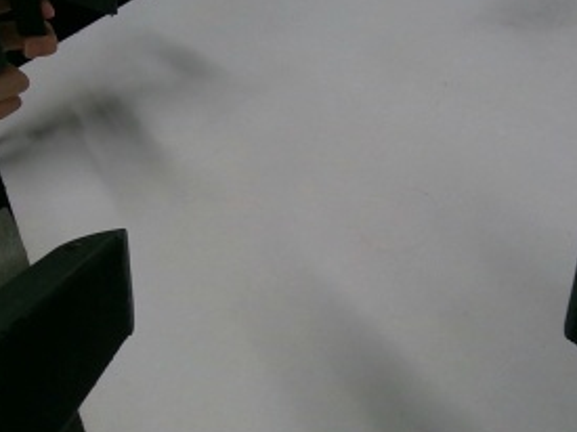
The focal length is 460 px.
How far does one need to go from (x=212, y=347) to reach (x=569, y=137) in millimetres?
195

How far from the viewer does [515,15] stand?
28.2 cm

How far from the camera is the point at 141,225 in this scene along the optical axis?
0.277 metres

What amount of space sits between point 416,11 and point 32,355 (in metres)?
0.332

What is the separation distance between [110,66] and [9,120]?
0.107 m

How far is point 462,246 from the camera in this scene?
7.76 inches

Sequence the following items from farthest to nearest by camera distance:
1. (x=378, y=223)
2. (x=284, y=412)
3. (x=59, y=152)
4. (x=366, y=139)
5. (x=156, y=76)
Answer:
(x=156, y=76) → (x=59, y=152) → (x=366, y=139) → (x=378, y=223) → (x=284, y=412)

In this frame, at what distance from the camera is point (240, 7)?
0.424m

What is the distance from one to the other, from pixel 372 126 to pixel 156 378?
0.573 ft

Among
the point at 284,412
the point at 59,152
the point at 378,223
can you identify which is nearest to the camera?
the point at 284,412

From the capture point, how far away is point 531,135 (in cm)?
22.1

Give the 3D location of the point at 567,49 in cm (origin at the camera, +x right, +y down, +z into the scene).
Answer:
(15.7, -9.4, 24.9)

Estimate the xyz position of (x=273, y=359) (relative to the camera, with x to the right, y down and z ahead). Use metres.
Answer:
(-0.006, 0.061, 0.195)

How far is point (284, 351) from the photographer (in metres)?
0.196

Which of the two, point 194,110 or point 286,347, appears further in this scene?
point 194,110

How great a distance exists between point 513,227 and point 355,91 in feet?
0.454

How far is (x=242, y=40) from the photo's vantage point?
1.249 feet

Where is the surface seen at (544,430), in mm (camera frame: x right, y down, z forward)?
(84, 70, 147)

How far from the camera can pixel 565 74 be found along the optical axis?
0.238 metres

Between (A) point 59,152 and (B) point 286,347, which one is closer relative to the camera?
(B) point 286,347

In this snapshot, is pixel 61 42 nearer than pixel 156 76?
No

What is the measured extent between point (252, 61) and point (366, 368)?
257mm

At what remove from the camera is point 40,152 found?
0.375m
